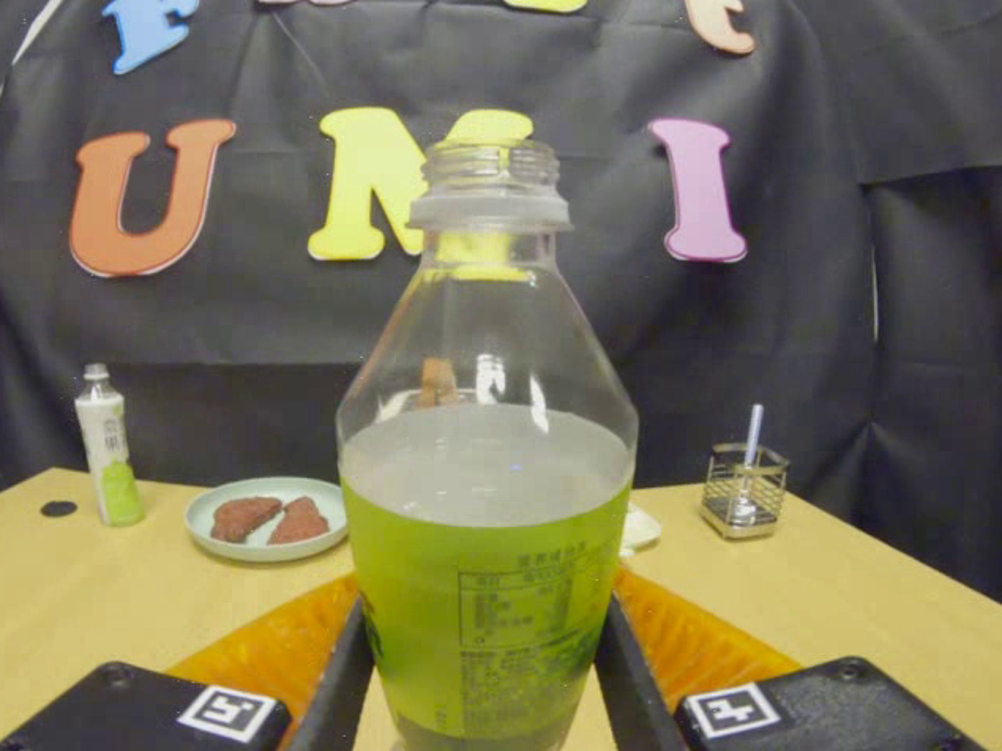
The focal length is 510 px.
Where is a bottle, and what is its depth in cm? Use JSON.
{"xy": [483, 423], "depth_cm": 9.0}
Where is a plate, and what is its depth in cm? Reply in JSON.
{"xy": [265, 486], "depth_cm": 58.8}
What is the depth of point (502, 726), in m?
0.098
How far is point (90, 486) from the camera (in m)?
0.559
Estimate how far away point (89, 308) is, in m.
0.636
